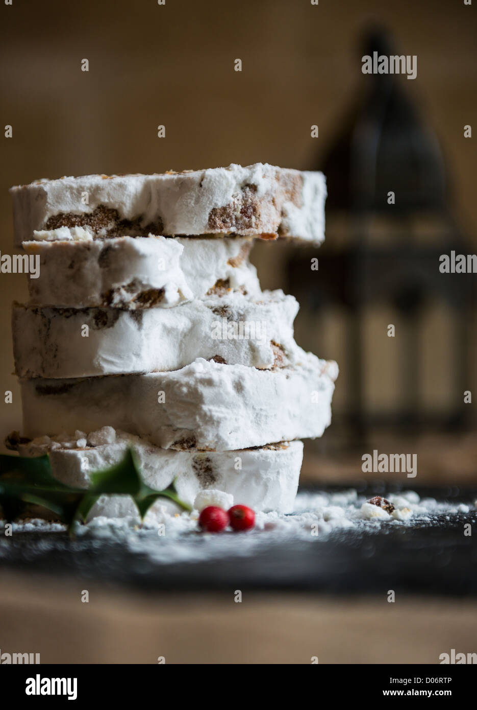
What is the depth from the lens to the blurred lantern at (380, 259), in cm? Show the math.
Edge pixels: (372, 25), (421, 430)
Actual span across the view ≈ 21.0 cm
Span in pixels = √((421 − 372)² + (430 − 25)²) = 408 px
Focal length ≈ 1420 px
Distance = focal length × actual span / span in pixels = 1420 × 21.0 / 408 = 73.1 cm
